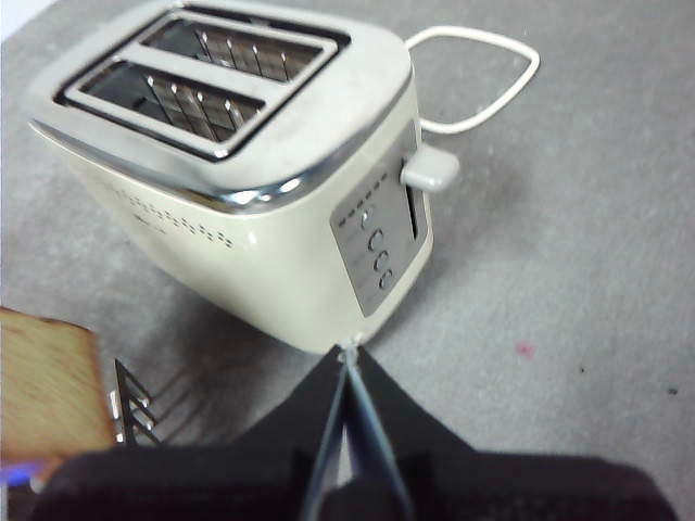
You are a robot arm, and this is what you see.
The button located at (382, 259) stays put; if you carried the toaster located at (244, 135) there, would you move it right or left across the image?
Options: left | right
right
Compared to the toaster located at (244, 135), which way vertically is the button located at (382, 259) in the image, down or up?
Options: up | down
down
